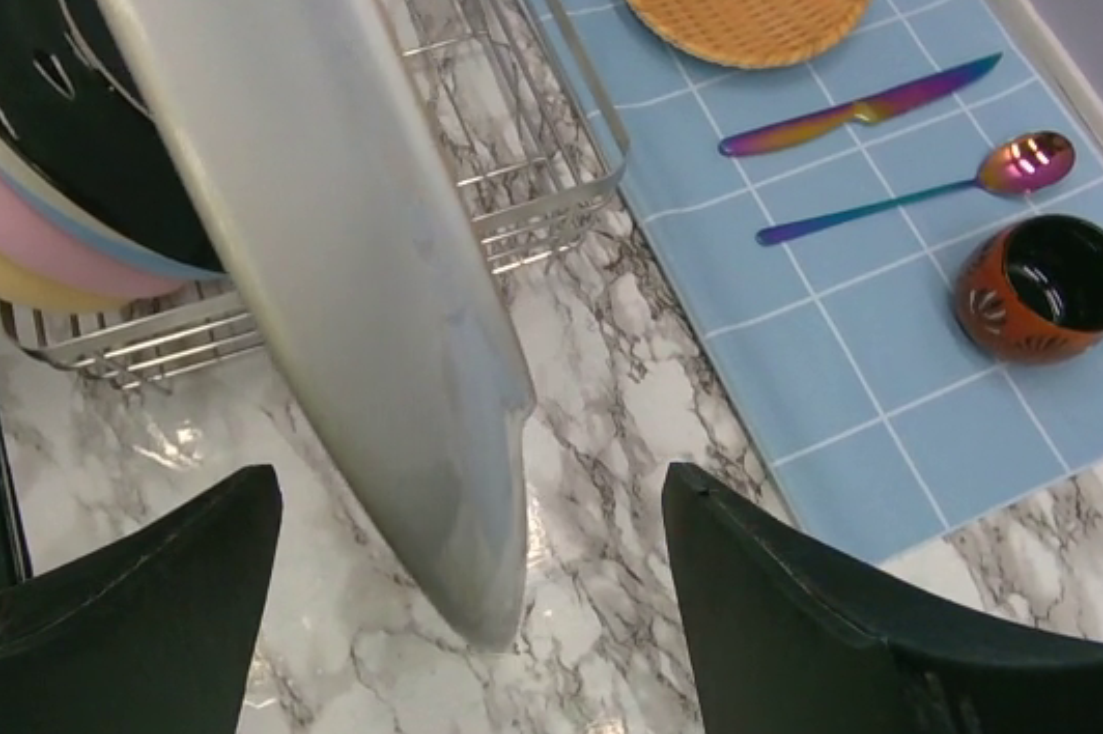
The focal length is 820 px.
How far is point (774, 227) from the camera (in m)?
0.51
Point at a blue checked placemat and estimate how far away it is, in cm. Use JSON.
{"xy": [894, 434], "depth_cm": 47.0}
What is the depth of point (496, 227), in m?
0.39
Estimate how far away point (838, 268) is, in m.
0.50
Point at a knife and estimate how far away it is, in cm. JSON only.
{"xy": [871, 110], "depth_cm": 53.7}
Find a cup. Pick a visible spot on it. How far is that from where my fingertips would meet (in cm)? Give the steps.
Where the fingertips would meet: at (467, 483), depth ≈ 14.9 cm
Cup: at (1050, 283), depth ≈ 47.5 cm
Forward = object depth − fingertip depth = 47.5 − 14.9 = 32.6 cm
Right of the fingertips ≈ 33.0 cm
Down from the fingertips ≈ -7.4 cm
Total distance = √(forward² + right² + down²) = √(32.6² + 33.0² + (-7.4)²) = 47.0 cm
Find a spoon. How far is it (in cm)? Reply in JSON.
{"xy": [1031, 162], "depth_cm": 50.5}
